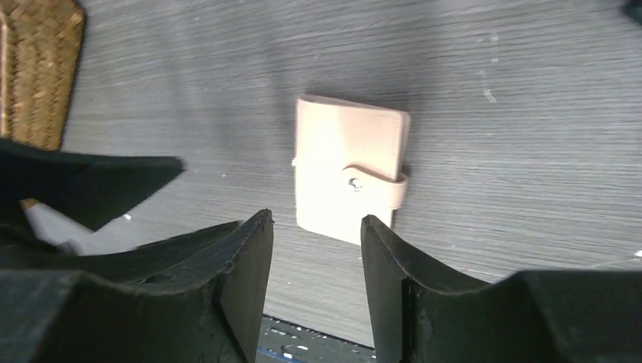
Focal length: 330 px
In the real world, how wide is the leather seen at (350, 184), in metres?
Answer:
0.075 metres
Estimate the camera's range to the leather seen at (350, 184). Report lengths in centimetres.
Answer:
22.0 centimetres
